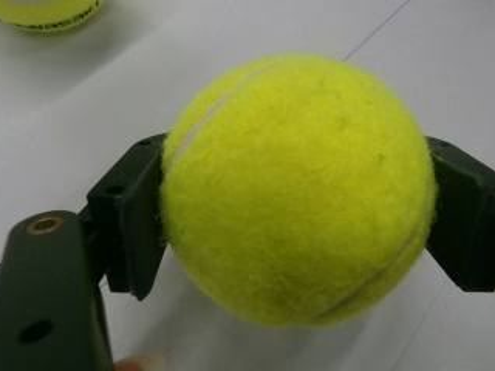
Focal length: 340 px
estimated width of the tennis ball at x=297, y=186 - 2.7 inches.
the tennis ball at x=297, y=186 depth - 2.8 inches.
